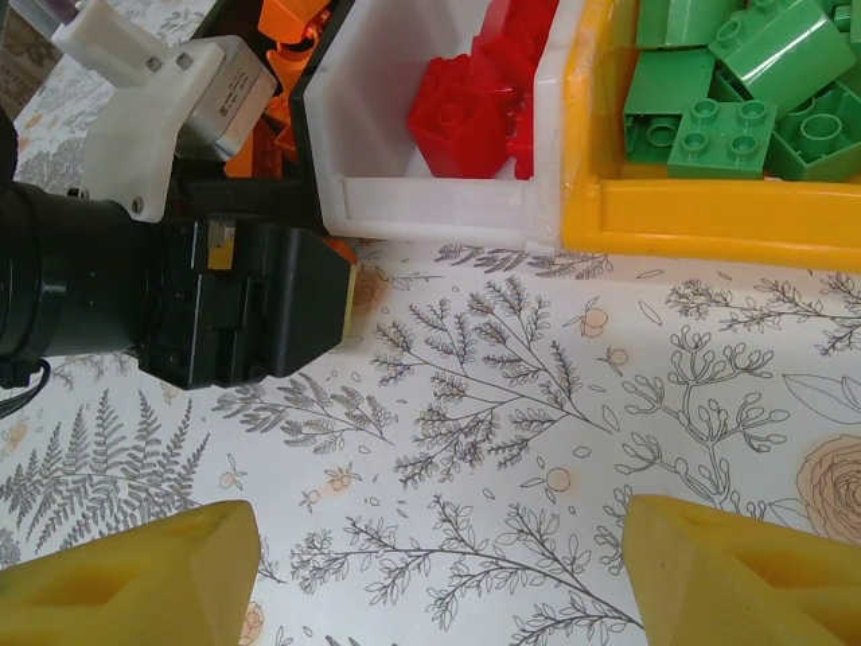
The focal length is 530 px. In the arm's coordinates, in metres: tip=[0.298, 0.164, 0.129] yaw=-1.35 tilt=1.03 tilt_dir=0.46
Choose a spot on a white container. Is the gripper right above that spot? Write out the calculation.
White container: at (381, 194)
Spot straight below the gripper: (559, 578)
Offset right in the image: about -0.052 m
Offset up in the image: about 0.159 m
Image right, in the arm's axes = (cos(yaw), sin(yaw)) = (cos(-1.35), sin(-1.35)) = (0.219, -0.976)
Image up, in the arm's axes = (-sin(yaw), cos(yaw)) = (0.976, 0.219)
Move = offset right * image right + offset up * image up = -0.052 * (0.219, -0.976) + 0.159 * (0.976, 0.219) = (0.144, 0.086) m
Goal = tip + move = (0.298, 0.164) + (0.144, 0.086) = (0.442, 0.250) m
Distance to move = sqrt(0.144^2 + 0.086^2) = 0.168 m
Lined up (within 0.02 m)? 0.168 >= 0.02, so no
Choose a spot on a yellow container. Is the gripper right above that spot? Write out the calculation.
Yellow container: at (623, 207)
Spot straight below the gripper: (559, 578)
Offset right in the image: about 0.047 m
Offset up in the image: about 0.119 m
Image right, in the arm's axes = (cos(yaw), sin(yaw)) = (cos(-1.35), sin(-1.35)) = (0.219, -0.976)
Image up, in the arm's axes = (-sin(yaw), cos(yaw)) = (0.976, 0.219)
Move = offset right * image right + offset up * image up = 0.047 * (0.219, -0.976) + 0.119 * (0.976, 0.219) = (0.126, -0.020) m
Goal = tip + move = (0.298, 0.164) + (0.126, -0.020) = (0.424, 0.144) m
Distance to move = sqrt(0.126^2 + (-0.020)^2) = 0.128 m
Lined up (within 0.02 m)? 0.128 >= 0.02, so no
